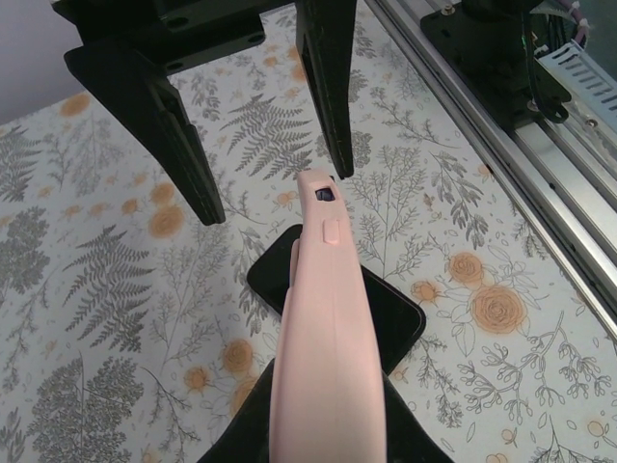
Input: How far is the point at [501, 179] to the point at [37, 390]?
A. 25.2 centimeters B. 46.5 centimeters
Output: B. 46.5 centimeters
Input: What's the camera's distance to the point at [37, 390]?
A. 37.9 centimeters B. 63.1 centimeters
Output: A. 37.9 centimeters
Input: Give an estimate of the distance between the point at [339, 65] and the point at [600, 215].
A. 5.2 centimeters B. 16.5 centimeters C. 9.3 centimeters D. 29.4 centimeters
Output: D. 29.4 centimeters
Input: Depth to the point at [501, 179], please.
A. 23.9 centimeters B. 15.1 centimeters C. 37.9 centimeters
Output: C. 37.9 centimeters
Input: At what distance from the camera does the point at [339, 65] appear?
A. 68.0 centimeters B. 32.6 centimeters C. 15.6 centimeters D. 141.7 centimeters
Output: C. 15.6 centimeters
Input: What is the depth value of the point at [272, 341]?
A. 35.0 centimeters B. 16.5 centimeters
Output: A. 35.0 centimeters
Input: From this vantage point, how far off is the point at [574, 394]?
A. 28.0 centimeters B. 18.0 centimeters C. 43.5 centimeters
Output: A. 28.0 centimeters
